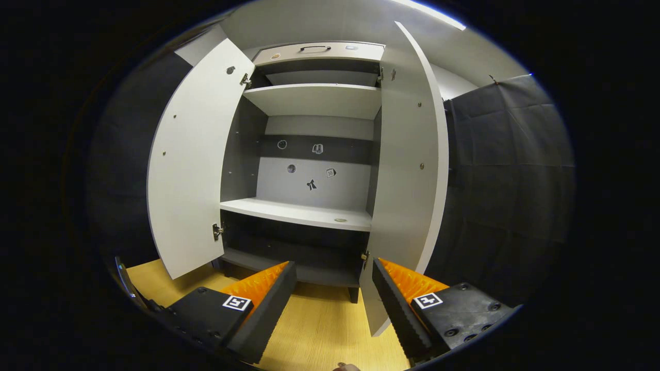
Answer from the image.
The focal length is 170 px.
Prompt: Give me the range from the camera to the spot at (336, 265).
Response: around 0.599 metres

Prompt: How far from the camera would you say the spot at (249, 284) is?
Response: around 0.093 metres

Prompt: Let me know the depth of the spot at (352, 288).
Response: around 0.542 metres

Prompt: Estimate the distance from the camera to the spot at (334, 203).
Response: around 0.685 metres

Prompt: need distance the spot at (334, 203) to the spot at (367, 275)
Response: around 0.370 metres

